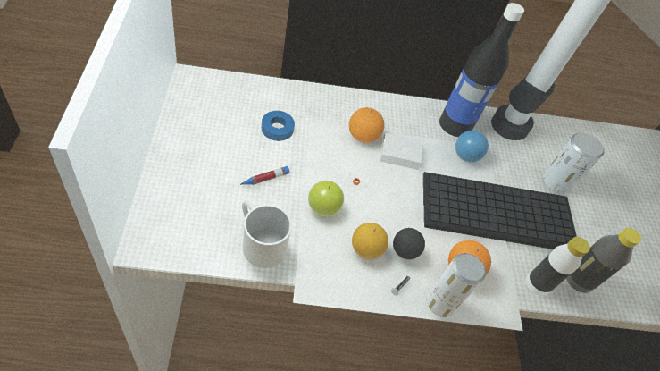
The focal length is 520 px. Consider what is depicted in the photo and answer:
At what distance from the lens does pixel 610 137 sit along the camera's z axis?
4.098 feet

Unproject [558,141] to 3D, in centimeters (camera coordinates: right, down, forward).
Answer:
(51.8, -9.9, 121.1)

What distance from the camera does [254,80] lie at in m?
1.171

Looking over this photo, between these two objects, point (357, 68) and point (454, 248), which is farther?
point (357, 68)

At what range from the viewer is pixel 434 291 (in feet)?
2.858

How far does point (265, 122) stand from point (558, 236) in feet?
2.024

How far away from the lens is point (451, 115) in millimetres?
1135

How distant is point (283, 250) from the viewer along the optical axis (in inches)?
34.52

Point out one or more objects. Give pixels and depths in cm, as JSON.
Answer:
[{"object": "mug", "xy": [265, 231], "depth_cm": 93.5}, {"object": "marker", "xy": [267, 176], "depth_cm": 99.7}, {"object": "box", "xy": [401, 151], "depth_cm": 107.9}, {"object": "can", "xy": [572, 163], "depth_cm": 104.4}]

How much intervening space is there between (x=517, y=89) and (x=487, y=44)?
14.9 cm

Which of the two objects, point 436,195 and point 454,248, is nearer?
point 454,248

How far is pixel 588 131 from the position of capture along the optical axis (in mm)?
1248

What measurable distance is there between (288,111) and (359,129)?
6.73 inches

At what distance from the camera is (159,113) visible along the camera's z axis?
3.487ft

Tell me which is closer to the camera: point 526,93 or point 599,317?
point 599,317

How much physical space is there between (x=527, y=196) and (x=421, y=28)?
1082 millimetres

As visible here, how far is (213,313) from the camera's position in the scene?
170.4 cm

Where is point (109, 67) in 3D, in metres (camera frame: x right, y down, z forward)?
(-0.309, -0.165, 0.722)
